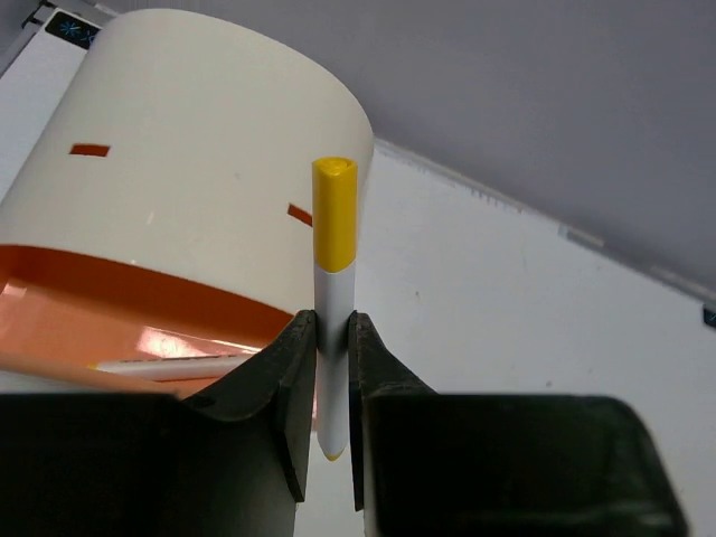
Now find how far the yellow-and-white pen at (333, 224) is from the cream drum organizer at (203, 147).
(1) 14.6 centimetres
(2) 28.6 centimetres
(1)
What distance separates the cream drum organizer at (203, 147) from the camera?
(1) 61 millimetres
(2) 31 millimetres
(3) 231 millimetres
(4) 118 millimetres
(3)
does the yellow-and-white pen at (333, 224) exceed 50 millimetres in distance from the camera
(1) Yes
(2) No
(1)
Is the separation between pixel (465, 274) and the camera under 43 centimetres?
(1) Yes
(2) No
(2)
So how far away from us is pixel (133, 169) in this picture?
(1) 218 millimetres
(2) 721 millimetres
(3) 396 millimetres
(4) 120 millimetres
(1)
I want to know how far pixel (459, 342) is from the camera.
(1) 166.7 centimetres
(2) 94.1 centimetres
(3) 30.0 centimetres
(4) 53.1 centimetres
(4)
